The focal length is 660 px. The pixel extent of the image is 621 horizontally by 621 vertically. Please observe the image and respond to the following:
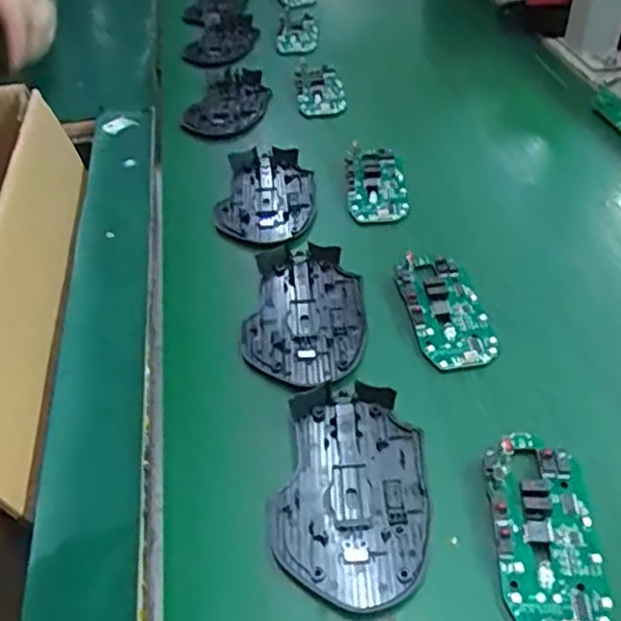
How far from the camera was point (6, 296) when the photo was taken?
36.2 cm

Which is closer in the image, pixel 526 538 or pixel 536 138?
pixel 526 538

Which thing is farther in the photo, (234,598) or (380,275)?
(380,275)

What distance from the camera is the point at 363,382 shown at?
368 mm

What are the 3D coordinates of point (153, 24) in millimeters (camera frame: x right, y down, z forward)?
(-155, -282, 650)

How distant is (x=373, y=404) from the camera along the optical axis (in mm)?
360

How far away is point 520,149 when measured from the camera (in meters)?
0.558

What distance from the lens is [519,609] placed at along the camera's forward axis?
281 mm

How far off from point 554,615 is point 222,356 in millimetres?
224

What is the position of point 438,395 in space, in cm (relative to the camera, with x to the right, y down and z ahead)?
(7.1, 4.7, 36.7)

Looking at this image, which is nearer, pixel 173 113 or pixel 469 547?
pixel 469 547

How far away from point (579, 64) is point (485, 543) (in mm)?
488

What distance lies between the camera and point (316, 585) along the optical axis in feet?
0.968

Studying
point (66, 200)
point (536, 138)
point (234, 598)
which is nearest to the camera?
point (234, 598)

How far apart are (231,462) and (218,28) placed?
51.0 cm

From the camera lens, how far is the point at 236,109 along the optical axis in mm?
587

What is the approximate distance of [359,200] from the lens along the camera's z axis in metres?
0.490

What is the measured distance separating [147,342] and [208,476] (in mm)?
103

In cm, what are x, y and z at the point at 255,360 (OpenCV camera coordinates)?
(-3.3, 3.0, 39.3)

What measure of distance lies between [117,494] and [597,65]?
1.804 feet

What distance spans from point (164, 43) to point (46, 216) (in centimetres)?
29.8

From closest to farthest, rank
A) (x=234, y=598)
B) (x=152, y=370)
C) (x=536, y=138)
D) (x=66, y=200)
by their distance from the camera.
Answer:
(x=234, y=598) < (x=152, y=370) < (x=66, y=200) < (x=536, y=138)

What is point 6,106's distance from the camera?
0.457 meters
